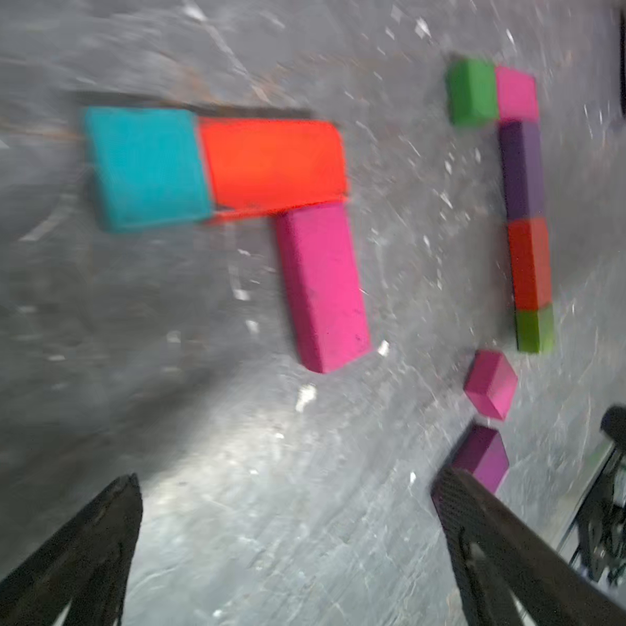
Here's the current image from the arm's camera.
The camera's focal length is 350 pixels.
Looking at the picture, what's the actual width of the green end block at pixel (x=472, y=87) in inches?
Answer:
1.2 inches
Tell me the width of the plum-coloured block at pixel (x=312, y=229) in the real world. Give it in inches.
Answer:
1.2 inches
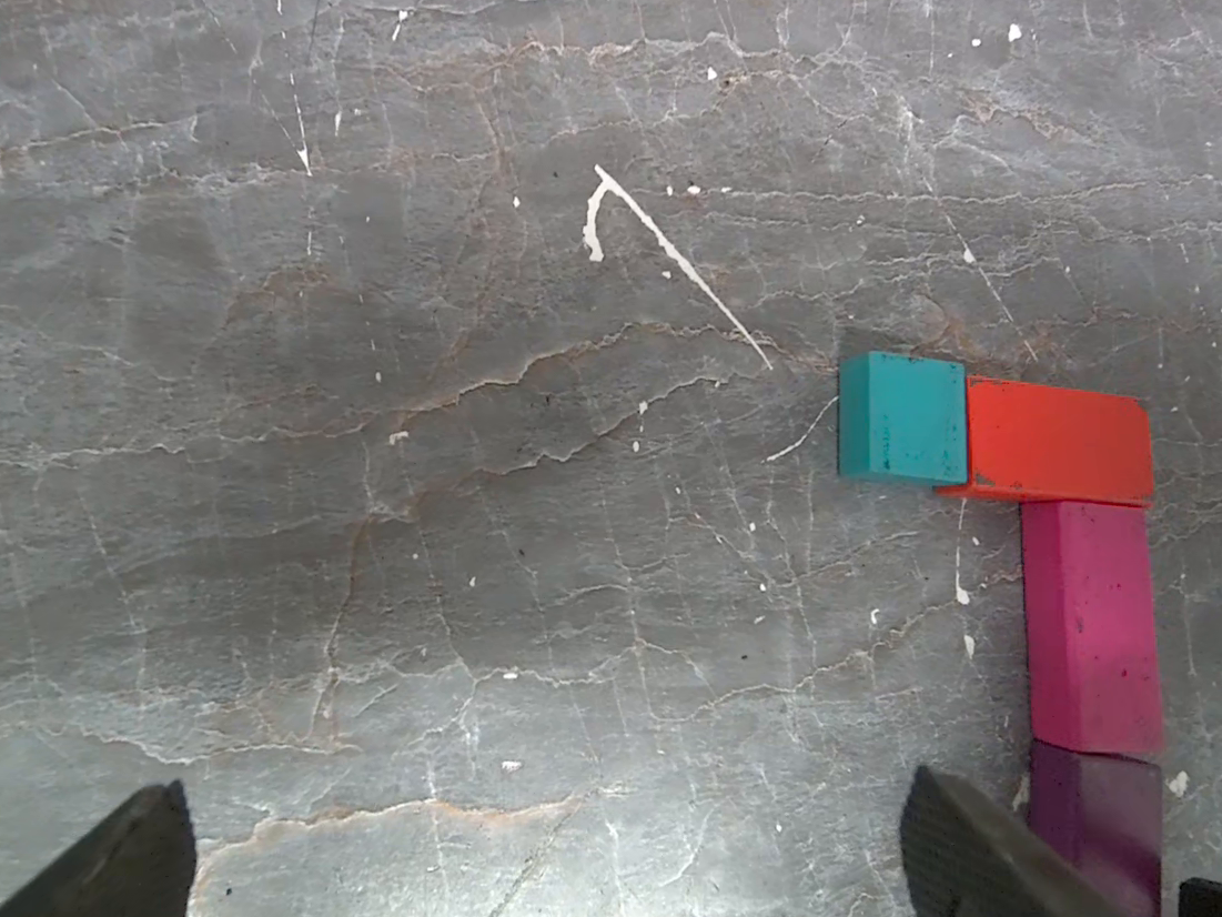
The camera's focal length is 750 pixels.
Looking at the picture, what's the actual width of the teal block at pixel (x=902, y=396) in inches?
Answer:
1.3 inches
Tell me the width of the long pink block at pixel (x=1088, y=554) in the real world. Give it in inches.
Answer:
1.3 inches
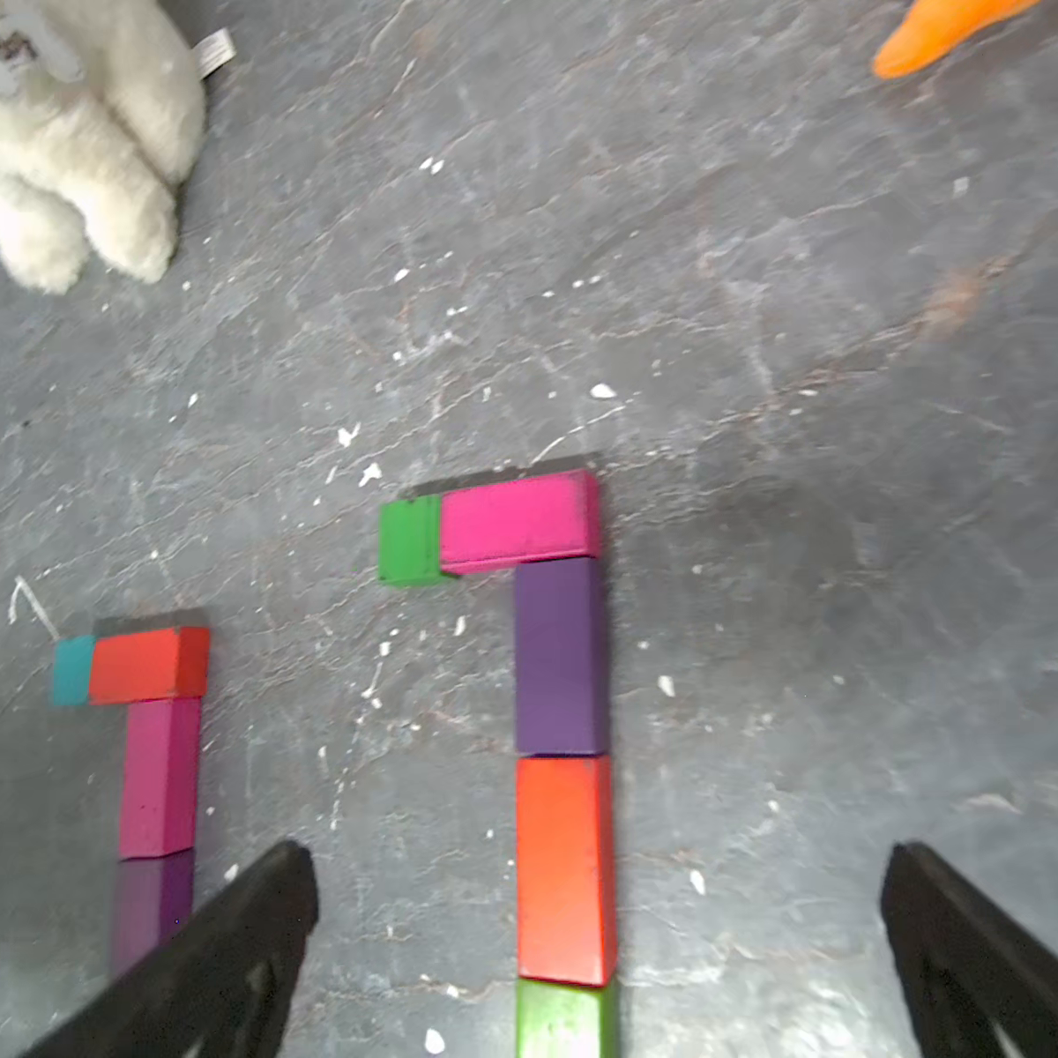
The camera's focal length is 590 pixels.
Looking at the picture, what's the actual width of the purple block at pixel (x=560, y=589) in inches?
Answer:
1.2 inches
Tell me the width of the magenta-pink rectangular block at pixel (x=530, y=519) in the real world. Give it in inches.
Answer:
1.1 inches
